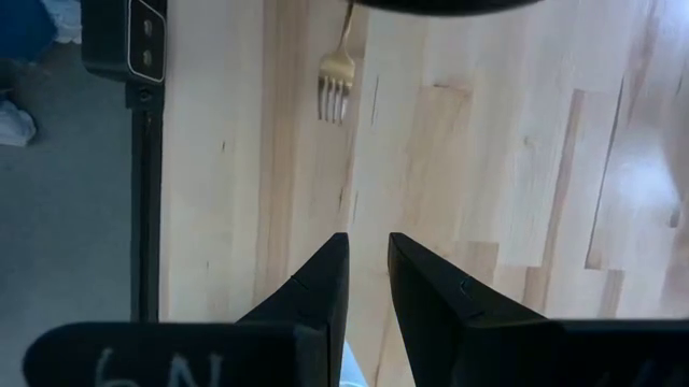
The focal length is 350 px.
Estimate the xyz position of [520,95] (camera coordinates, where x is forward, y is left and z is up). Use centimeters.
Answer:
(28.3, -14.4, 8.0)

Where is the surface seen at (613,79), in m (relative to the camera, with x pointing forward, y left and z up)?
(0.291, -0.226, 0.096)

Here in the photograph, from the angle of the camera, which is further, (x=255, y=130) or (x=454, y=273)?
(x=255, y=130)

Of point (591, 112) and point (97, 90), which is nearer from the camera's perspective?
point (591, 112)

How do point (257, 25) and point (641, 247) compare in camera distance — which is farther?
point (641, 247)

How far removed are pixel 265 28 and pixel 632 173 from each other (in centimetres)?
33.2

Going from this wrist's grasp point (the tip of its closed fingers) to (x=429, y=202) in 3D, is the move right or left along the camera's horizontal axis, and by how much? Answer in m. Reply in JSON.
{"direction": "right", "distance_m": 0.060}

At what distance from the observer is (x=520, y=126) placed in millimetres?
287

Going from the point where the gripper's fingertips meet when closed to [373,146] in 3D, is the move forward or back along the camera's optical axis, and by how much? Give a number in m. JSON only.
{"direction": "forward", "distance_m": 0.164}

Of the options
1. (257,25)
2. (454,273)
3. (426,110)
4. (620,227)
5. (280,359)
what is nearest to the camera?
(280,359)

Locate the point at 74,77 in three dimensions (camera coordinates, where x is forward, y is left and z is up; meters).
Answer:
(0.929, 0.713, 0.309)

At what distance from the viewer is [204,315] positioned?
0.28 m

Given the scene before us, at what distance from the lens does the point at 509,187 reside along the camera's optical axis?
0.29m

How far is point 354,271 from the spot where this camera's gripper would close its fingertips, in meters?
0.18

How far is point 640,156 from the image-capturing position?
0.31 meters

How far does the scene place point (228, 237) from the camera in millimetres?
270

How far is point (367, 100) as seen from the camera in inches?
10.53

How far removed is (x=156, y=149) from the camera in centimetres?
25.2

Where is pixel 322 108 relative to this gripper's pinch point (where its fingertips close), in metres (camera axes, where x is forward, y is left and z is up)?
(0.155, 0.025, 0.082)

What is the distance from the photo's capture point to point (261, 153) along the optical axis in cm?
26.3

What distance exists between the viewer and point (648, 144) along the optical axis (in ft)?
1.00

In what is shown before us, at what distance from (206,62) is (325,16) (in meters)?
0.09

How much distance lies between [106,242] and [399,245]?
1186mm

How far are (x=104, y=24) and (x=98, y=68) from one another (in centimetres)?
2.4

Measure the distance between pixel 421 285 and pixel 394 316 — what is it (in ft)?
0.78

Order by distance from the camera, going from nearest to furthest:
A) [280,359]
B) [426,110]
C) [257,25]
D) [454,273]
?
[280,359] < [454,273] < [257,25] < [426,110]

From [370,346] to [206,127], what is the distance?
0.727 ft
